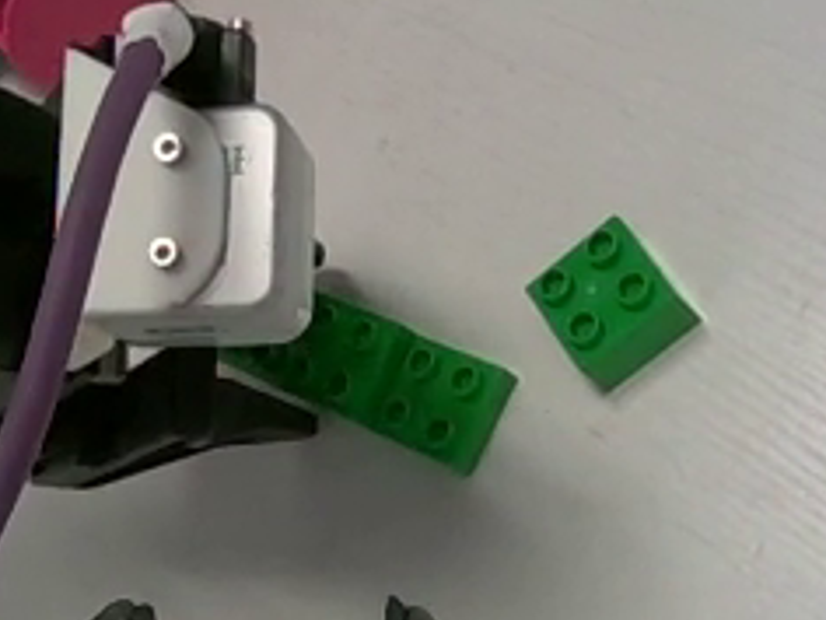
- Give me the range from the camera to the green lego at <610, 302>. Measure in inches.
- About 14 in
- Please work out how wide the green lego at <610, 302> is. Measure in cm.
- About 3 cm
